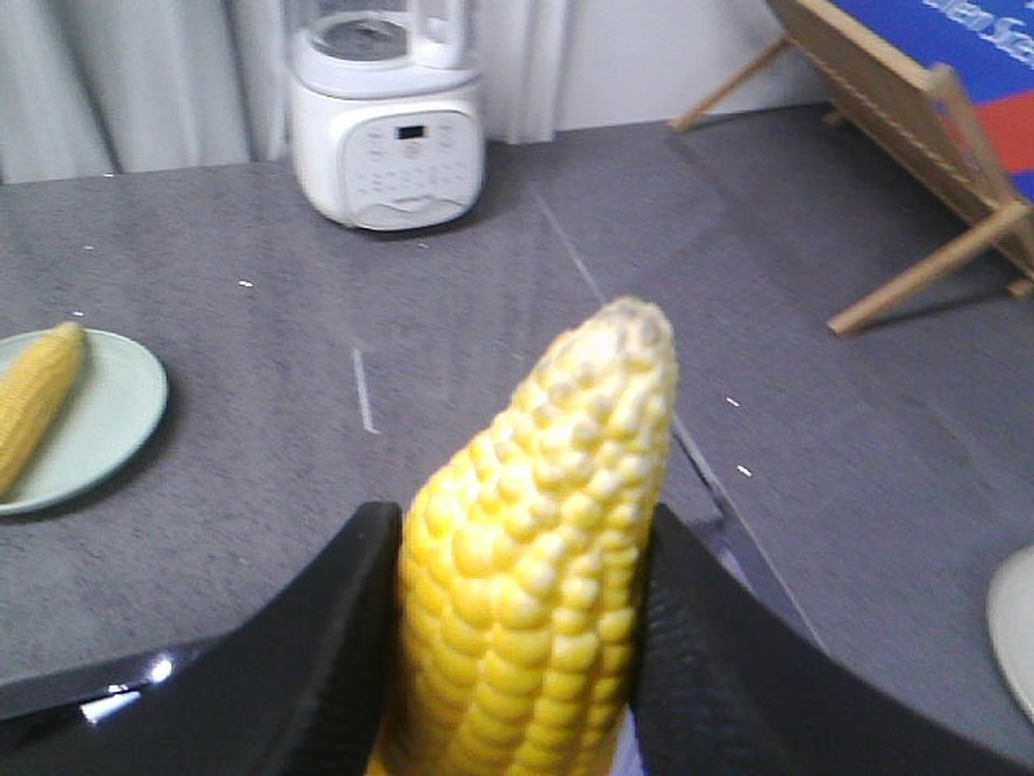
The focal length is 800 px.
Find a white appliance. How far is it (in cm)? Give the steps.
Pixel: (385, 80)
Opposite edges: (291, 116), (480, 111)
Span in the image = sqrt((480 - 291)^2 + (116 - 111)^2) = 189 px
Real span ≈ 19.7 cm
Depth = focal length * real span / span in the image = 800 * 19.7 / 189 = 83.4 cm
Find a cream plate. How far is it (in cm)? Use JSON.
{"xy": [113, 411], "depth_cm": 66.6}
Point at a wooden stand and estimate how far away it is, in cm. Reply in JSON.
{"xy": [913, 109], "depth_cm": 75.9}
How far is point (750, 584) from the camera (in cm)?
64.0
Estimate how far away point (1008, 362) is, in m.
0.81
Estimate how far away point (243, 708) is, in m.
0.07
